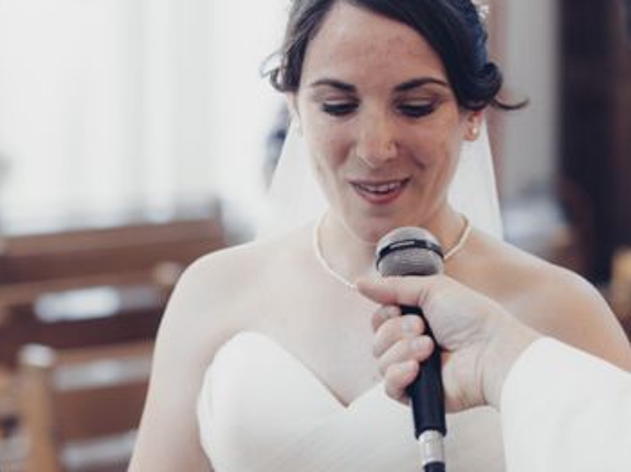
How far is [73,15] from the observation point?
8.79 metres

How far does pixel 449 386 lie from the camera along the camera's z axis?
6.28 feet

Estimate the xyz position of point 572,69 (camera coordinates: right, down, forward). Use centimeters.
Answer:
(169, -109, 1012)

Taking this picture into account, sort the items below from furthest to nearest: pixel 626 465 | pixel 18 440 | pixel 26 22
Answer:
pixel 26 22 > pixel 18 440 > pixel 626 465

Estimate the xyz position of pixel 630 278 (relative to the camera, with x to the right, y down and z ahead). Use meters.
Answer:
(1.81, 0.25, 8.82)

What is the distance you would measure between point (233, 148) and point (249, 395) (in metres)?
7.07

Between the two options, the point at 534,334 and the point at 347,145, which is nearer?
the point at 534,334

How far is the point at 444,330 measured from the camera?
1928mm

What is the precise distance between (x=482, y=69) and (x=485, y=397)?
63 cm

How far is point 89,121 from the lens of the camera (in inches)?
351

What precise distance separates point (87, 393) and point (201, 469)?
1.23m

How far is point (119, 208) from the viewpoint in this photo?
893 centimetres

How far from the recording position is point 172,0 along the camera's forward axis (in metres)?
9.03

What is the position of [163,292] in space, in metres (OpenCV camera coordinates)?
(-0.50, 0.19, 4.96)

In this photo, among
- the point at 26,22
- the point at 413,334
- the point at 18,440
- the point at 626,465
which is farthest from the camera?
the point at 26,22

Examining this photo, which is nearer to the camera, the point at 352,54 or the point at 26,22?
the point at 352,54

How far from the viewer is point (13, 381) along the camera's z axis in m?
5.18

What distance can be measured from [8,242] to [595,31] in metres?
4.81

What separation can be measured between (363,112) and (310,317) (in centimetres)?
35

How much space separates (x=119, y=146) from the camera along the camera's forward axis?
29.5ft

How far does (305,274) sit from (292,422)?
26cm

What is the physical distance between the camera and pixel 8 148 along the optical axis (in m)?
8.74

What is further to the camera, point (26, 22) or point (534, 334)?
point (26, 22)
